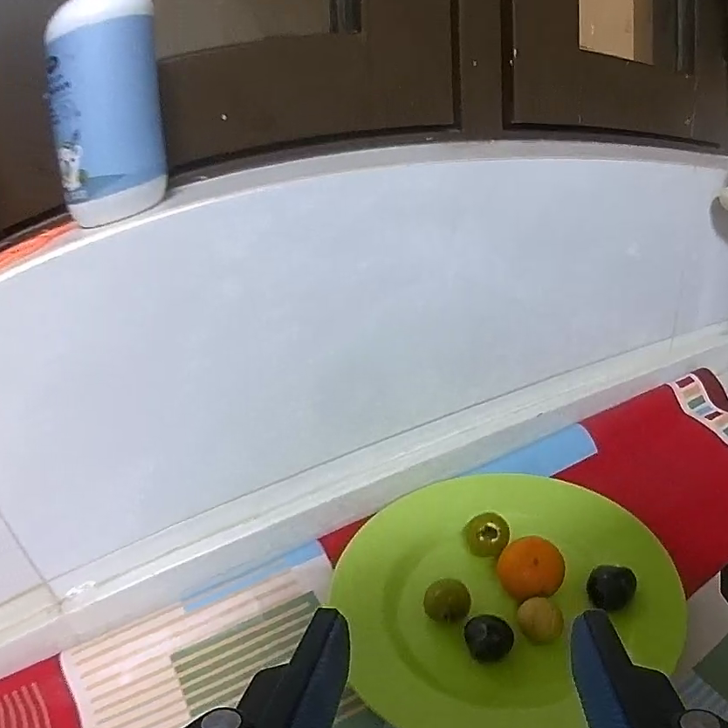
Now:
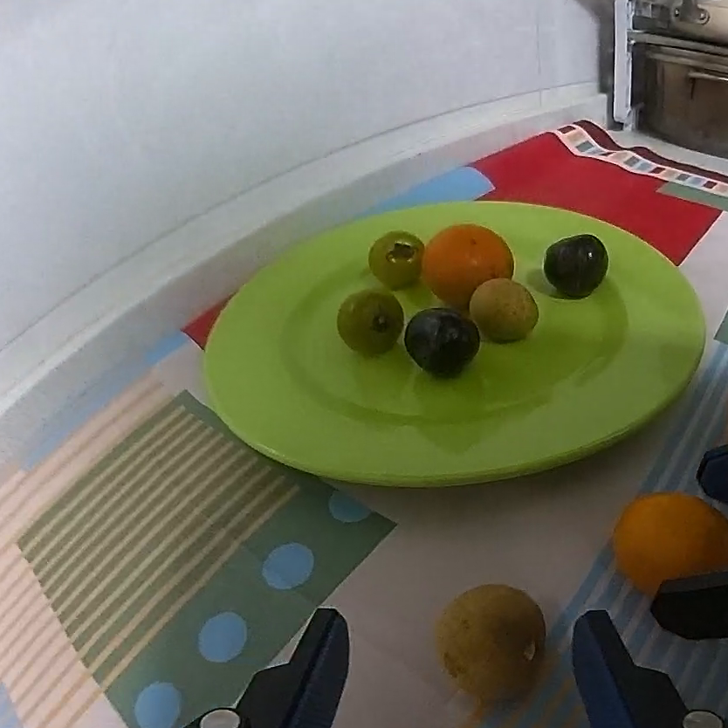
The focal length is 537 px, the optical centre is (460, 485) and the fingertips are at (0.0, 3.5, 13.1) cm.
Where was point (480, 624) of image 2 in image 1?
out of view
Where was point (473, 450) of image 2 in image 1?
out of view
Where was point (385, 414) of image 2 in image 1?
[433, 678]
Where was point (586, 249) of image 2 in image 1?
[621, 580]
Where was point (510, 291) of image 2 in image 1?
[544, 613]
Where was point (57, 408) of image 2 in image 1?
[217, 575]
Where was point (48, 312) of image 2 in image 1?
[221, 505]
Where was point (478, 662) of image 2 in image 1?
out of view
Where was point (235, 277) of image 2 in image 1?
[368, 507]
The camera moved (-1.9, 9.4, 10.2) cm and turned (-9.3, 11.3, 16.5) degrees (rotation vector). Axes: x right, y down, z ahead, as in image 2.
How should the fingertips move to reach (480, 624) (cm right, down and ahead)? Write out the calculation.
Match in image 1: out of view, so can't triangulate
Depth ~ 12.1 cm
Right of the camera = (x - centre x) * depth / focal length = (480 - 460) * 12.1 / 537 = 0.5 cm
Down from the camera = (y - centre y) * depth / focal length = (624 - 485) * 12.1 / 537 = 3.1 cm
From the fingertips = (right, down, depth) - fingertips = (0.5, 3.1, 12.1) - (0.0, 3.5, 13.1) = (0.5, -0.4, -1.0) cm
Is that point where the fingertips would close? yes
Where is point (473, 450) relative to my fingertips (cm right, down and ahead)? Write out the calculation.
Match in image 1: out of view, so can't triangulate
Depth ~ 16.7 cm
Right of the camera = (x - centre x) * depth / focal length = (473 - 460) * 16.7 / 537 = 0.4 cm
Down from the camera = (y - centre y) * depth / focal length = (450 - 485) * 16.7 / 537 = -1.1 cm
From the fingertips = (right, down, depth) - fingertips = (0.4, -1.1, 16.7) - (0.0, 3.5, 13.1) = (0.4, -4.6, 3.6) cm
Is that point where the fingertips would close? no
